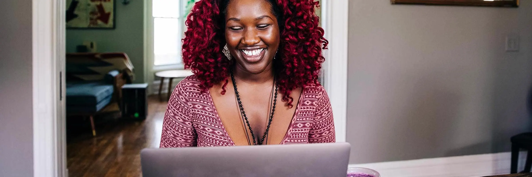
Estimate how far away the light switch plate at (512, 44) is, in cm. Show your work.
Edge pixels: (512, 36), (512, 51)
Physical size ≈ 9.9 cm
Size in the image = 51 − 36 = 15 px
Focal length ≈ 470 px
Depth = focal length × physical size ÷ size in the image = 470 × 9.9 ÷ 15 = 310.2 cm
